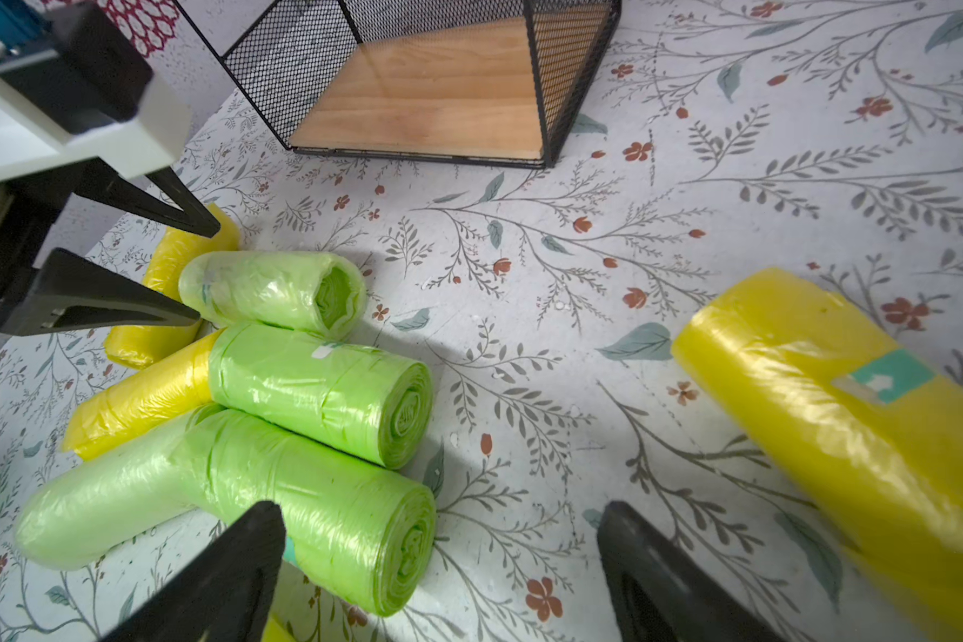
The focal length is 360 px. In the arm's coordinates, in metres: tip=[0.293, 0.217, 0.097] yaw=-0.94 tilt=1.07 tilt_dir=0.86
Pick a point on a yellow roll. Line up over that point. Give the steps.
Yellow roll: pixel (801, 393)
Going straight down, the gripper lands at: (514, 541)
Offset right in the image ≈ 0.105 m
Offset up in the image ≈ 0.036 m
Image right, in the arm's axes = (cos(yaw), sin(yaw)) = (cos(-0.94), sin(-0.94)) = (0.590, -0.808)
Image up, in the arm's axes = (-sin(yaw), cos(yaw)) = (0.808, 0.590)
Move = offset right * image right + offset up * image up = 0.105 * (0.590, -0.808) + 0.036 * (0.808, 0.590) = (0.091, -0.064) m
New position = tip + move = (0.293, 0.217) + (0.091, -0.064) = (0.384, 0.153) m
Length of the move = sqrt(0.091^2 + (-0.064)^2) = 0.111 m
Lined up before the move (within 0.02 m)? 0.111 >= 0.02, so no
